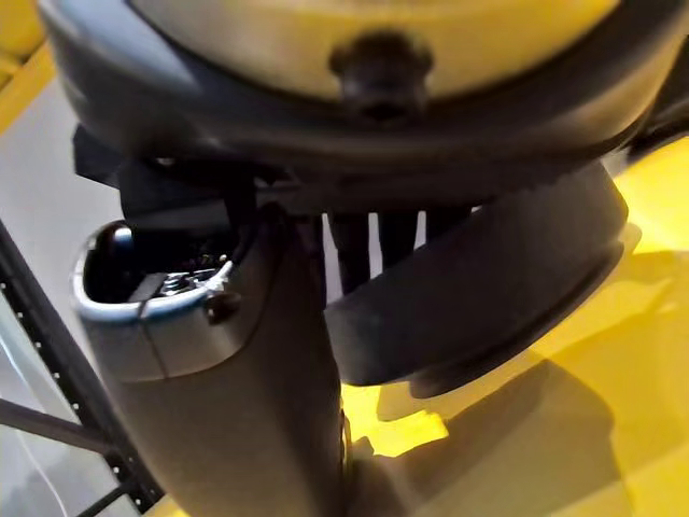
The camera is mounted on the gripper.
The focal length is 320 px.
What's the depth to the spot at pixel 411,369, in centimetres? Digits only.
9.6
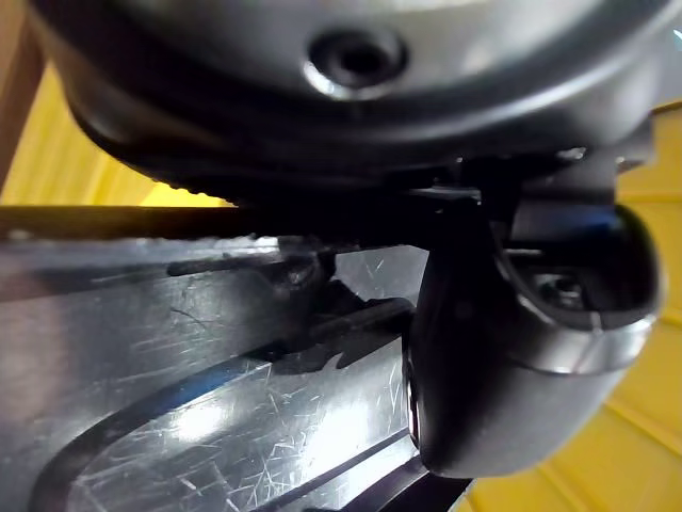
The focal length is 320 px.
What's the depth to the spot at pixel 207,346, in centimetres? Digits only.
7.3
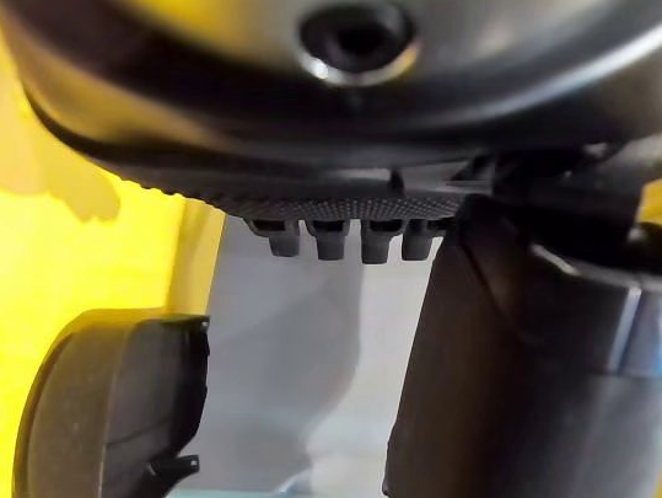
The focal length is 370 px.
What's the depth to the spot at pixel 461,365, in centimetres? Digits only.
6.0
